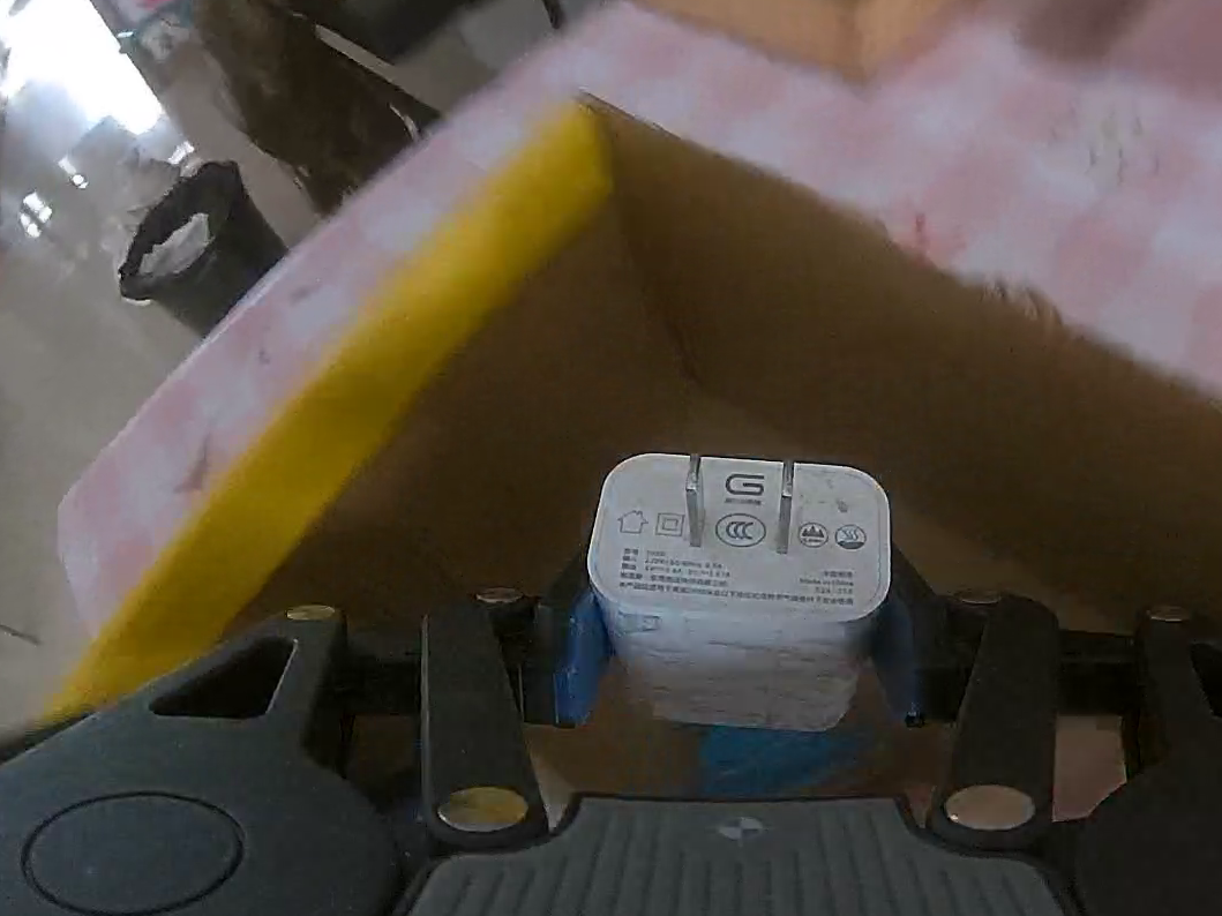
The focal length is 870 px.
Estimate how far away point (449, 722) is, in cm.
6.7
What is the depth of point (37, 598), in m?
1.209
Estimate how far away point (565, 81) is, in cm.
36.6
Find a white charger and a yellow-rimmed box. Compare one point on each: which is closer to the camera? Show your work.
White charger: pixel (739, 579), depth ~ 10.8 cm
Yellow-rimmed box: pixel (350, 395), depth ~ 15.4 cm
Comparison: 10.8 < 15.4
Closer: white charger
